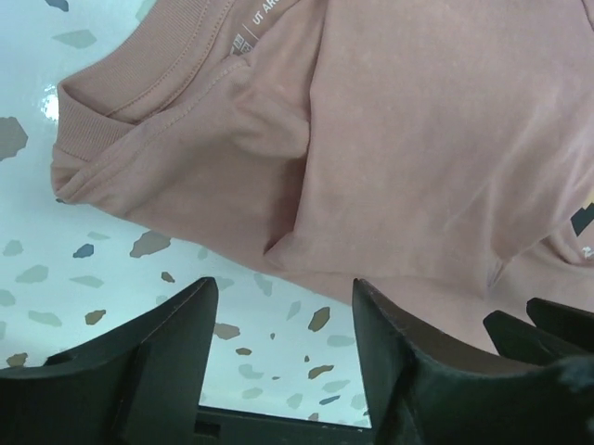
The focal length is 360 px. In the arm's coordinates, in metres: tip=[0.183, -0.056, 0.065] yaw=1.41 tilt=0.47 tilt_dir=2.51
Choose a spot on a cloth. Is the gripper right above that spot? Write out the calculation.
Cloth: at (388, 143)
Spot straight below the gripper: (263, 228)
Offset right in the picture: about 0.070 m
Offset up in the picture: about 0.044 m
Picture right, in the arm's axes = (cos(yaw), sin(yaw)) = (cos(1.41), sin(1.41)) = (0.160, 0.987)
Picture up, in the arm's axes = (-sin(yaw), cos(yaw)) = (-0.987, 0.160)
Move = offset right * picture right + offset up * picture up = 0.070 * (0.160, 0.987) + 0.044 * (-0.987, 0.160) = (-0.032, 0.076) m
New position = tip + move = (0.183, -0.056) + (-0.032, 0.076) = (0.151, 0.020) m
Distance to move = sqrt((-0.032)^2 + 0.076^2) = 0.082 m
Lined up (within 0.02 m)? 0.082 >= 0.02, so no
